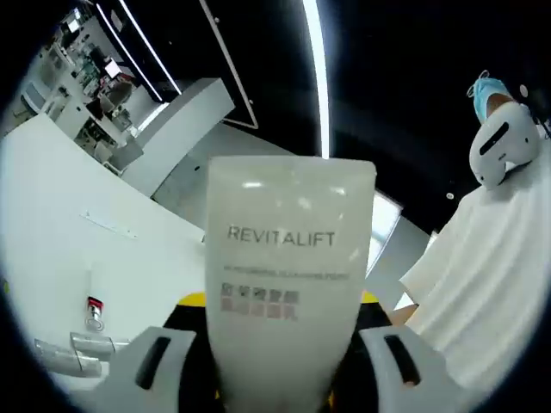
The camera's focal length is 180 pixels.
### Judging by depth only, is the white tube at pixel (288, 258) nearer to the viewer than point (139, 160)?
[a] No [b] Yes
b

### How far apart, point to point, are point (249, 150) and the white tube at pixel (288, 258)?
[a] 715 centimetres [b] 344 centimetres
b

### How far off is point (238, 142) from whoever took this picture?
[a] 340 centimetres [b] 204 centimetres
a

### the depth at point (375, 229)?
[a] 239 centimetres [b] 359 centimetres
a

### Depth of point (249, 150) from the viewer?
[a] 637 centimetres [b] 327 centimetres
b

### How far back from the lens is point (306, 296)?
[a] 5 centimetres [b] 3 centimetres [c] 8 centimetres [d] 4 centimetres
a

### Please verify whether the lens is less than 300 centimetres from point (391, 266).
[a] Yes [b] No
a

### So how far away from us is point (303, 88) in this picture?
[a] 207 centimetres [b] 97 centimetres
a

